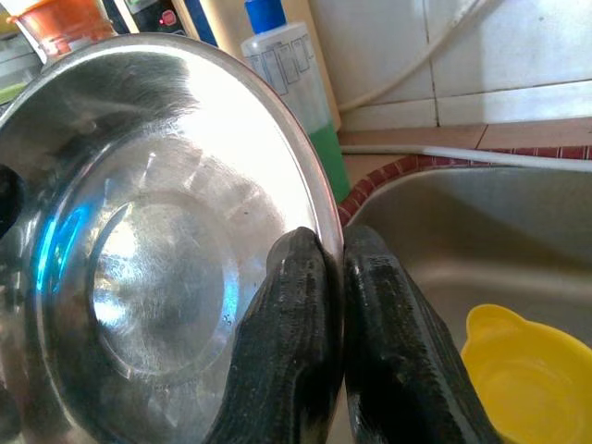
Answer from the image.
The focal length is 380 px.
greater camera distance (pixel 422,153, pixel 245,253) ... pixel 422,153
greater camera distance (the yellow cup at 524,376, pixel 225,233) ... the yellow cup at 524,376
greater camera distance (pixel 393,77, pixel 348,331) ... pixel 393,77
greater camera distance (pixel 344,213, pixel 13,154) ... pixel 344,213
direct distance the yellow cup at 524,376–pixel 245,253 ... 332 millimetres
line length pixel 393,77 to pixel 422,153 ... 114 millimetres
